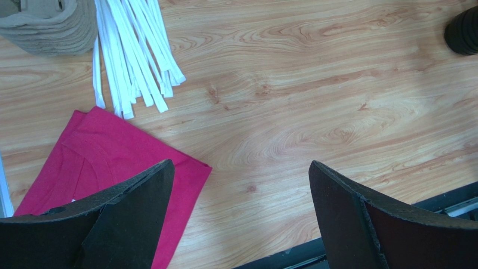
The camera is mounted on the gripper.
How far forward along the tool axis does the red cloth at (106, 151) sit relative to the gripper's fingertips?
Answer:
Roughly 5.1 in.
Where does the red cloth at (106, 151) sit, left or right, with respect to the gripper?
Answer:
Left.
